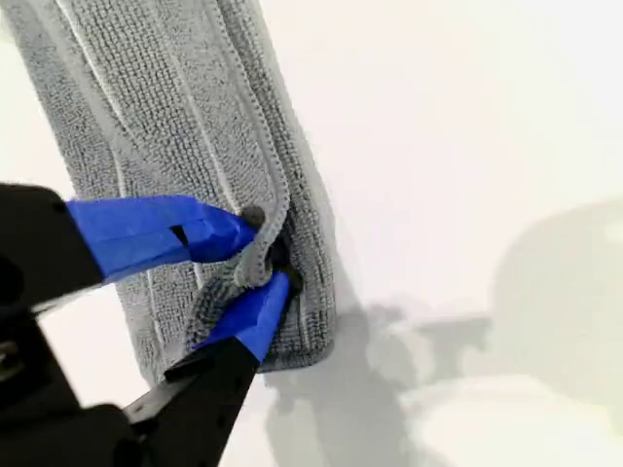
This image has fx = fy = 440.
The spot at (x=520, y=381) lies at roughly 13.4 cm from the camera.
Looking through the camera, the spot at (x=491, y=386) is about 13.9 cm away.
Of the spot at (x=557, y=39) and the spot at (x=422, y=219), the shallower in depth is the spot at (x=557, y=39).
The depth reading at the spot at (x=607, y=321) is 11.8 cm.
